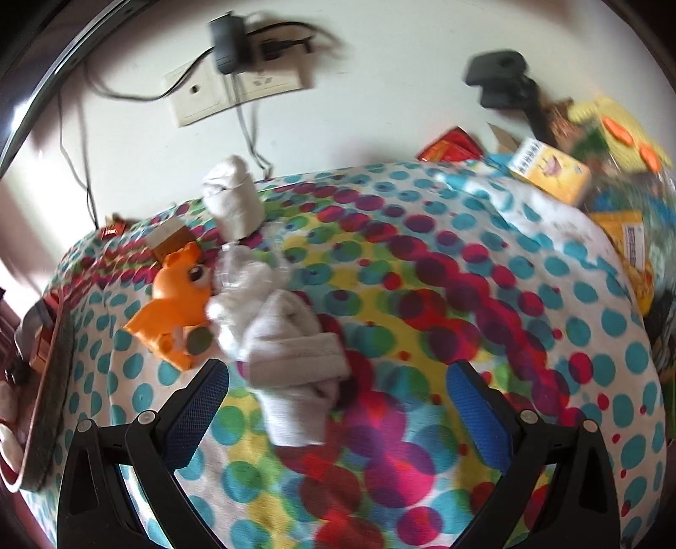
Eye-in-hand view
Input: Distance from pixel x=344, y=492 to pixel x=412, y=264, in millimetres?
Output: 155 millimetres
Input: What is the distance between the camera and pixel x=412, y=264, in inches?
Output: 7.4 inches
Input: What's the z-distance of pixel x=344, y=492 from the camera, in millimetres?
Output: 97 millimetres
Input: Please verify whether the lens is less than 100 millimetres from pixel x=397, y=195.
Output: no
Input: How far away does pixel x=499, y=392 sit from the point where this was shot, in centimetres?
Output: 7.4 centimetres
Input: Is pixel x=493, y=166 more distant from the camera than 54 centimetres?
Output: no
